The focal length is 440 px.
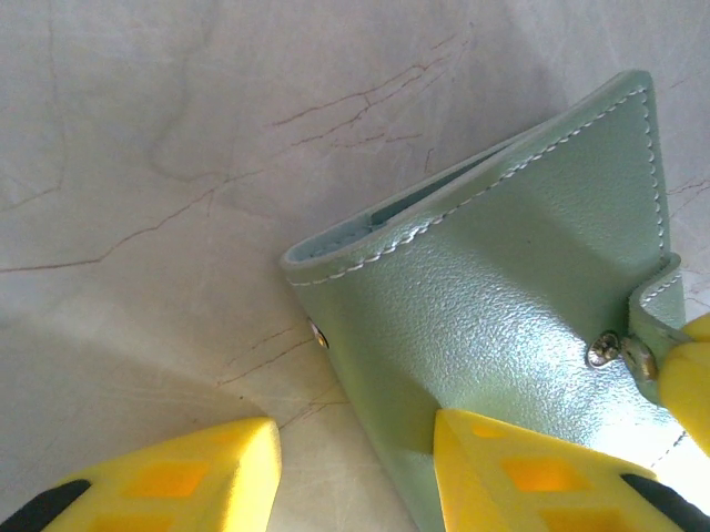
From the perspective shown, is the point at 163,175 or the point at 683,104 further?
the point at 683,104

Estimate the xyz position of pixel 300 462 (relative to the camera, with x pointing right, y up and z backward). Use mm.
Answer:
(-11, -43, -96)

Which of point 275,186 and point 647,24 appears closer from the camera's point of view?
point 275,186

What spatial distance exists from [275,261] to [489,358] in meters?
0.047

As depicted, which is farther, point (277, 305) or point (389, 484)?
point (389, 484)

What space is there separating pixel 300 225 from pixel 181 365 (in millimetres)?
34

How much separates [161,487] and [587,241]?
0.090 meters

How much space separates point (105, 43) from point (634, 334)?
0.113 meters

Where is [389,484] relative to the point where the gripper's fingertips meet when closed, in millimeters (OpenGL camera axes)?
(10, -20, -17)

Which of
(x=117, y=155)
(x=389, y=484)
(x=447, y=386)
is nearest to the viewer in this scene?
(x=117, y=155)

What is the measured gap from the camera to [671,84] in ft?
0.359

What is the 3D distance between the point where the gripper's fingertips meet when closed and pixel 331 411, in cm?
0.6

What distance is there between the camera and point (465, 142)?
0.295 feet

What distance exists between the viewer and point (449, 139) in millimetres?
88

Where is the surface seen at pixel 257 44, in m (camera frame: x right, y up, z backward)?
(-0.015, 0.036, -0.069)

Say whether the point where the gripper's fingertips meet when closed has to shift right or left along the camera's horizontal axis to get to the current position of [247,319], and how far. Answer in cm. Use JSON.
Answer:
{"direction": "left", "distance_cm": 2.0}

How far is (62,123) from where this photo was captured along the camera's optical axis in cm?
6.2

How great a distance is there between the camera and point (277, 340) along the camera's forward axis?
0.086m

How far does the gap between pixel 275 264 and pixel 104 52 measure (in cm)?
4.2

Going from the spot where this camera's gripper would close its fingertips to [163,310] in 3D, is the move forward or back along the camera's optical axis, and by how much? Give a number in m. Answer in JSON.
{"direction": "back", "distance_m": 0.018}

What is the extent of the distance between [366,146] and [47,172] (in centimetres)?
5.2

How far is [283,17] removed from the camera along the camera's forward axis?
0.070m

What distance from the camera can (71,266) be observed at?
68mm

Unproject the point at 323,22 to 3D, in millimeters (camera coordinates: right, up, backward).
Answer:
(-4, 41, -72)

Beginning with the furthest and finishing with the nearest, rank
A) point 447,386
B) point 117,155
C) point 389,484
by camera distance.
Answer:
1. point 389,484
2. point 447,386
3. point 117,155

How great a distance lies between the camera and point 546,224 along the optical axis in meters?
0.081

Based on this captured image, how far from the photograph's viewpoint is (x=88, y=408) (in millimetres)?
75
